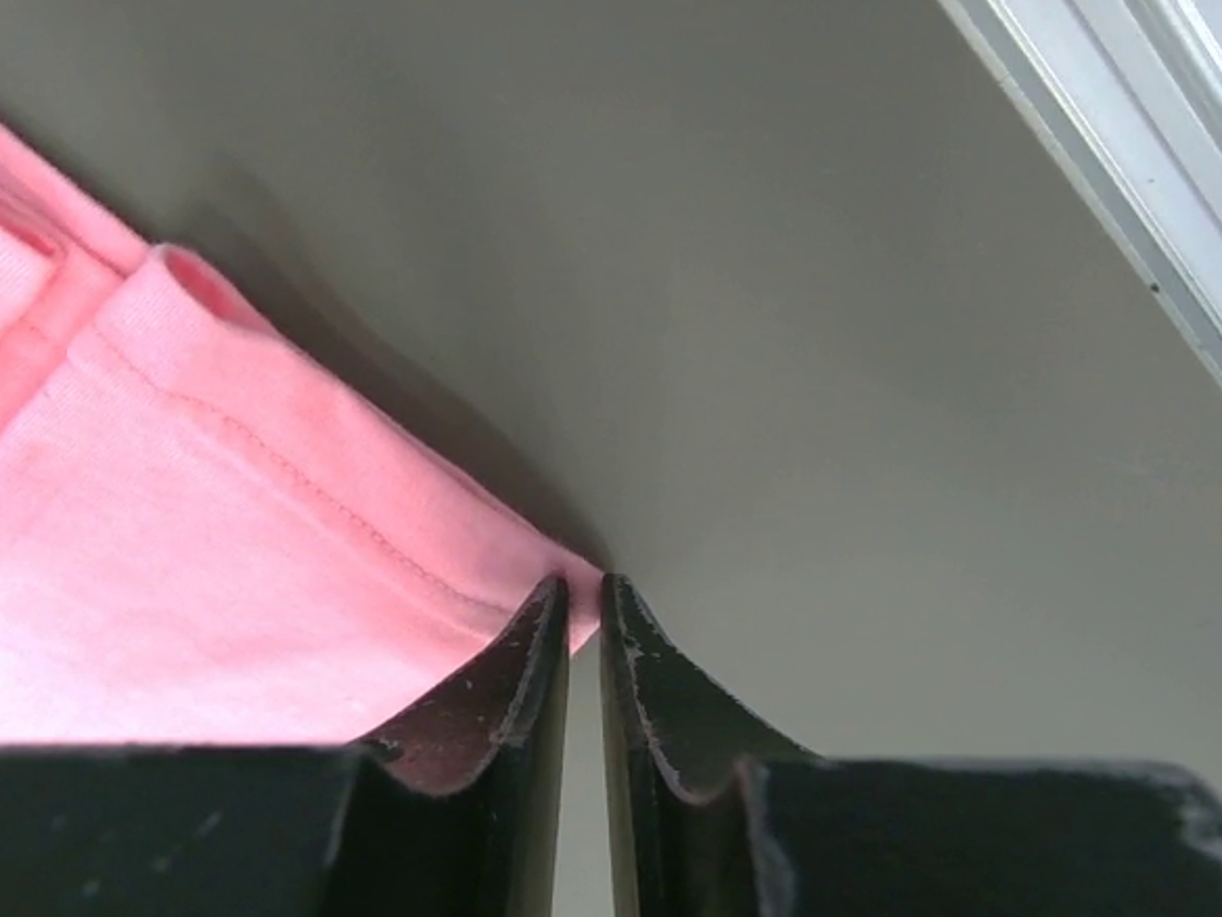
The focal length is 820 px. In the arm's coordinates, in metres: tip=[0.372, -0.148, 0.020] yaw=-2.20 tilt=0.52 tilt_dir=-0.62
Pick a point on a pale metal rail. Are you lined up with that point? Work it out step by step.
Pale metal rail: pixel (1124, 155)
Spot straight below the gripper: (582, 575)
Offset right in the picture ≈ 0.088 m
Offset up in the picture ≈ 0.075 m
Picture right, in the arm's axes = (cos(yaw), sin(yaw)) = (cos(-2.20), sin(-2.20)) = (-0.589, -0.808)
Picture up, in the arm's axes = (-sin(yaw), cos(yaw)) = (0.808, -0.589)
Move = offset right · picture right + offset up · picture up = 0.088 · (-0.589, -0.808) + 0.075 · (0.808, -0.589) = (0.009, -0.115) m
Goal = tip + move = (0.372, -0.148) + (0.009, -0.115) = (0.381, -0.263) m
Distance to move = √(0.009² + (-0.115)²) = 0.115 m
Lined up (within 0.02 m)? 0.115 ≥ 0.02, so no
